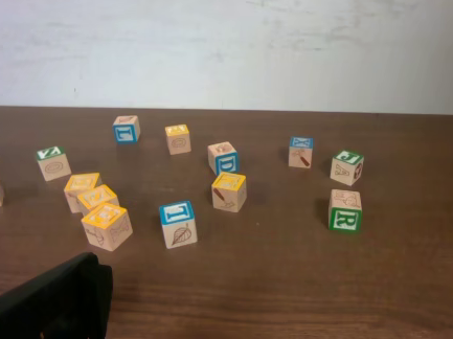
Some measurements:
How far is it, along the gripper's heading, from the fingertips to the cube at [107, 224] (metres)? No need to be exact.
0.18 metres
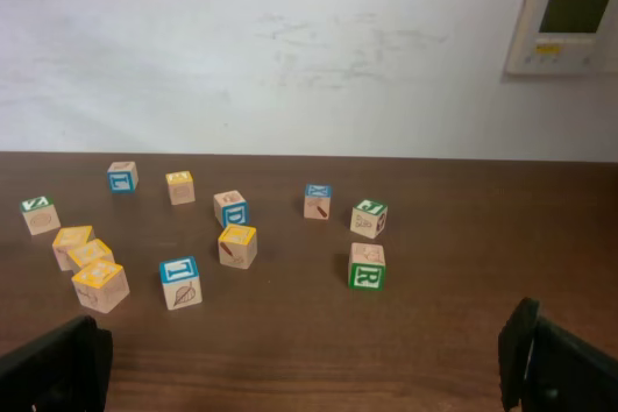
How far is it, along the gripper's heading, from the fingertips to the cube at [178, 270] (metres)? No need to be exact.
0.20 metres
